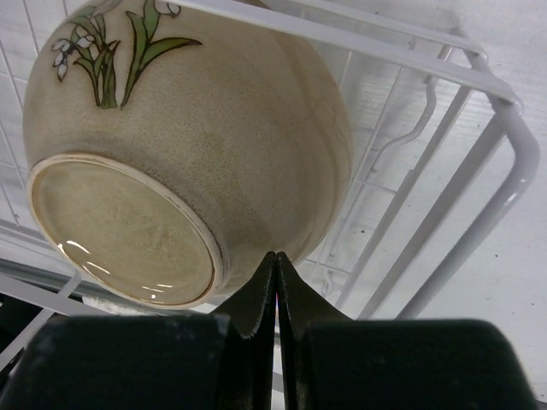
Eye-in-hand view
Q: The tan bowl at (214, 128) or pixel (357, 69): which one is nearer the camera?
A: tan bowl at (214, 128)
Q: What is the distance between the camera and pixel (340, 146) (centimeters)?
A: 15.5
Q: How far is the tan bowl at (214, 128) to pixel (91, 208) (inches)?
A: 2.7
